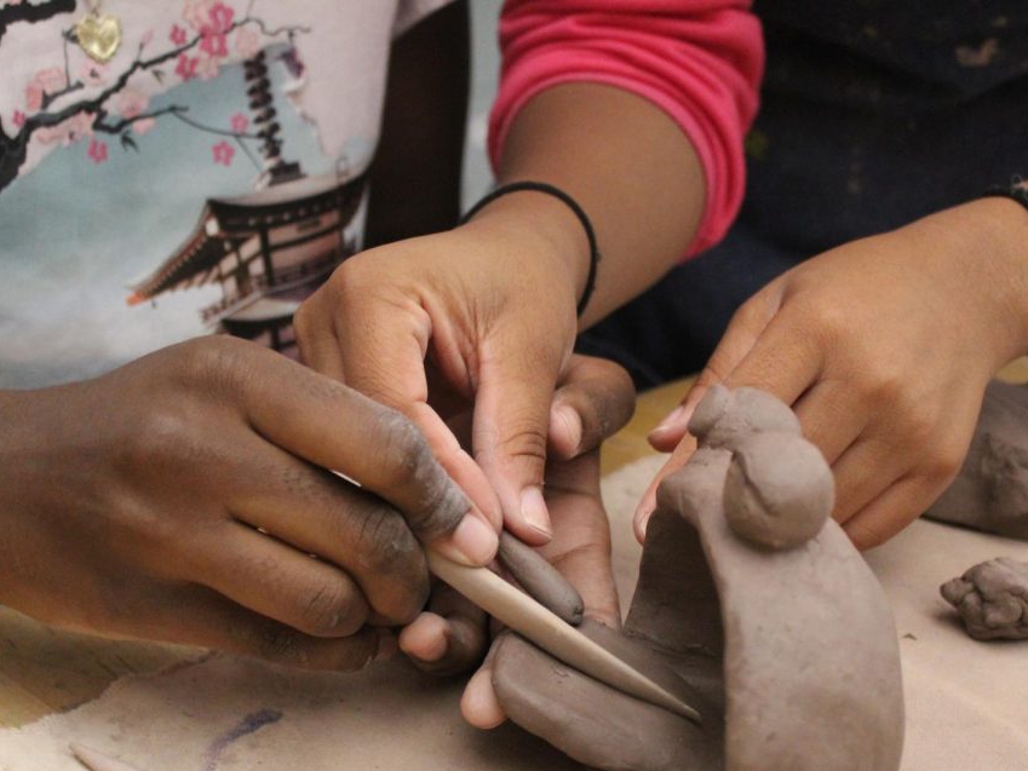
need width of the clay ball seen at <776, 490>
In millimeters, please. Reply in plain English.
The real-world width of the clay ball seen at <776, 490> is close to 30 mm.
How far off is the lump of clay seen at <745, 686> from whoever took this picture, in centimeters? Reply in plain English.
The z-distance from the camera to the lump of clay seen at <745, 686> is 38 cm.
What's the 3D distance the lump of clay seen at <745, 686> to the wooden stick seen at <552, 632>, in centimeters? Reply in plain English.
Between the lump of clay seen at <745, 686> and the wooden stick seen at <552, 632>, the distance is 7 cm.
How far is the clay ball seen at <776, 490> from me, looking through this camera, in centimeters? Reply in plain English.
The clay ball seen at <776, 490> lies at roughly 39 cm from the camera.
